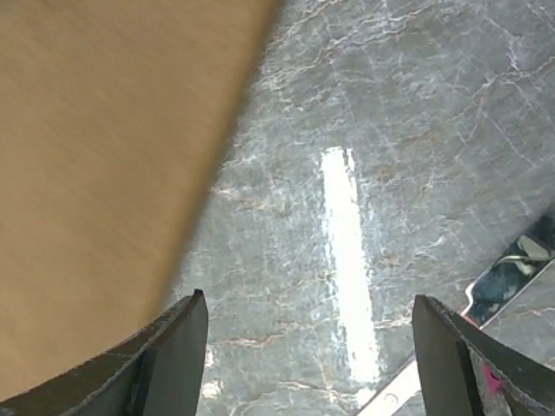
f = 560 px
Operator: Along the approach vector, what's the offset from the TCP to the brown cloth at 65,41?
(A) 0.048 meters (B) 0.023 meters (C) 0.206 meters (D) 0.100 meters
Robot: C
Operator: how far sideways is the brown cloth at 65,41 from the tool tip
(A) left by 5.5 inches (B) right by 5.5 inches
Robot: A
